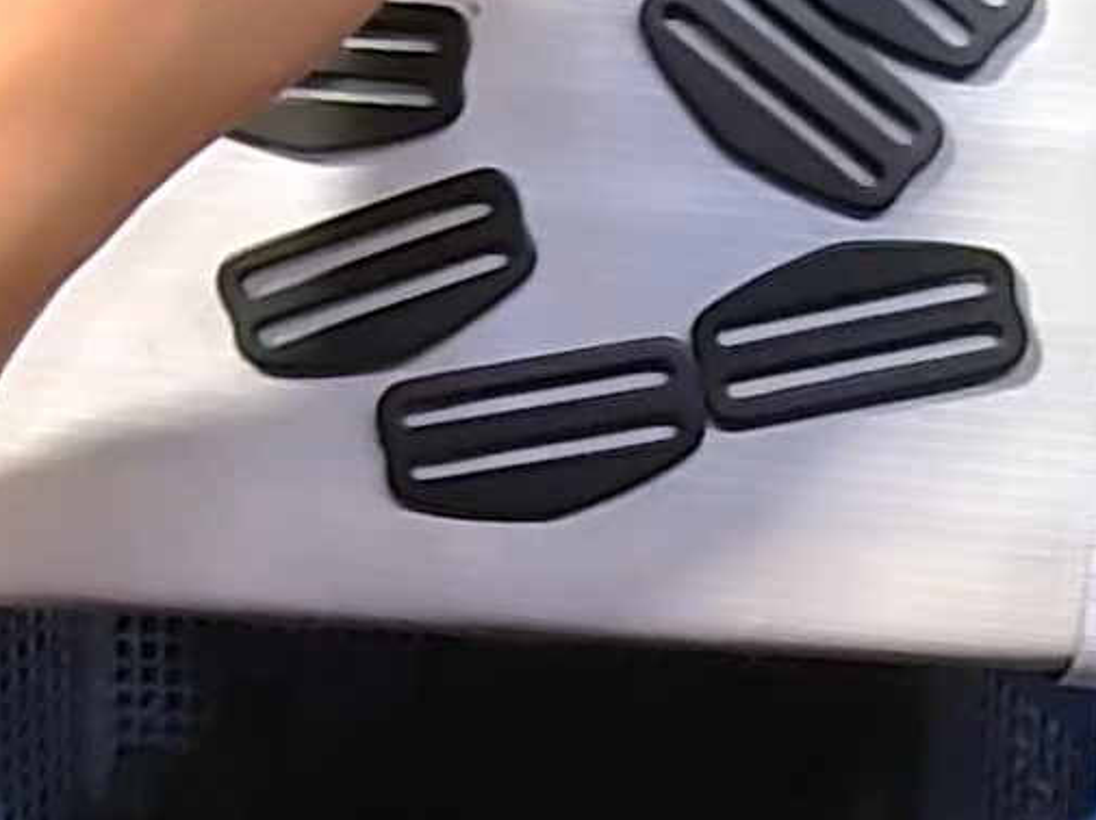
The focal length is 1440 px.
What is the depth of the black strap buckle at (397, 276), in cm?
27.4
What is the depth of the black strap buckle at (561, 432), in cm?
27.1
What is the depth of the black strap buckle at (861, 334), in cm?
26.8
